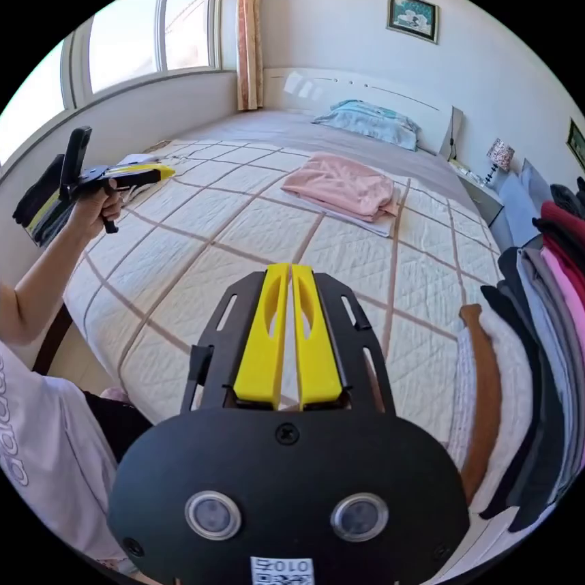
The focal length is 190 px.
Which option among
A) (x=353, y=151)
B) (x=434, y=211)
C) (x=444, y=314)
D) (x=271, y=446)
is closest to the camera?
(x=271, y=446)

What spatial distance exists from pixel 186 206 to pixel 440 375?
680 millimetres

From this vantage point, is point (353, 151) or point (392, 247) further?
point (353, 151)

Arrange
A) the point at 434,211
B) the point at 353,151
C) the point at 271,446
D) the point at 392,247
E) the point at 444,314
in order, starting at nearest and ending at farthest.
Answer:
the point at 271,446 → the point at 444,314 → the point at 392,247 → the point at 434,211 → the point at 353,151

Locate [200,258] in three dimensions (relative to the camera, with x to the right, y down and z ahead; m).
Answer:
(-0.179, -0.065, 0.341)

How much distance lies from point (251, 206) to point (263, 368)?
0.456 metres

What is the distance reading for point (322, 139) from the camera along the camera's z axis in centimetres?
86.5

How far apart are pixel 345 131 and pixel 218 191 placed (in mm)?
1209

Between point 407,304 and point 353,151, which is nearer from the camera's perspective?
point 407,304

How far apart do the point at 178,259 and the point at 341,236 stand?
13.48 inches

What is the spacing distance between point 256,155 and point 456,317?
0.856m

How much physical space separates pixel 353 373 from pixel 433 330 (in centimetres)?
32.2

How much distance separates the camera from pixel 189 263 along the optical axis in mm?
333

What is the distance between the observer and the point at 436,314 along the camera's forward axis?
0.303 metres

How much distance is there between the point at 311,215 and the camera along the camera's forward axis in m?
0.432

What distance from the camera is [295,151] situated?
691 mm

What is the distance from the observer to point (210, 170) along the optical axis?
57.6 cm

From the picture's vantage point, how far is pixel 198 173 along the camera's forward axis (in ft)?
1.846

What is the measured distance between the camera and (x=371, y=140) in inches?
39.13

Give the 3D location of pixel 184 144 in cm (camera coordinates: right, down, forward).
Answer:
(-63.1, -86.0, 80.9)

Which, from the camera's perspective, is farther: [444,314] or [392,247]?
[392,247]

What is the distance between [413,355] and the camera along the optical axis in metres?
0.260

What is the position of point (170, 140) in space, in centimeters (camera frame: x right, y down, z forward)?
(-84.2, -104.2, 90.0)
